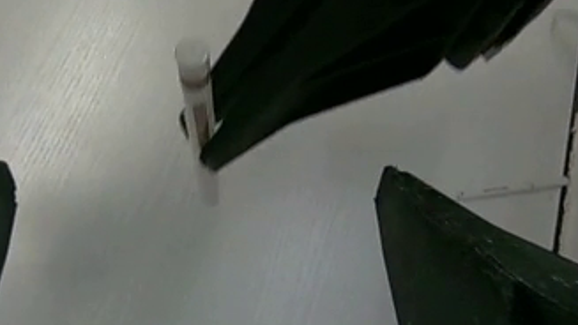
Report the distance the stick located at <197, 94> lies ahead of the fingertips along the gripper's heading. It's 1.8 in.
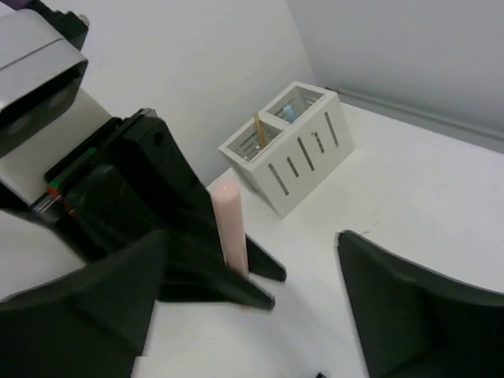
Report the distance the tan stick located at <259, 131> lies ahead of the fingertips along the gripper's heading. It's 13.8 in.
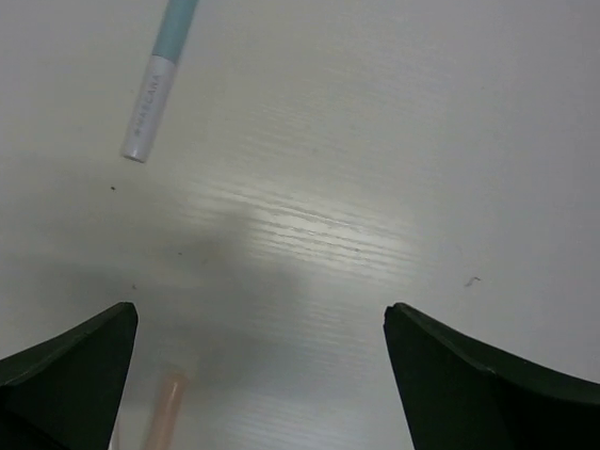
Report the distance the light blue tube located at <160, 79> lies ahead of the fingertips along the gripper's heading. It's 5.4 in.
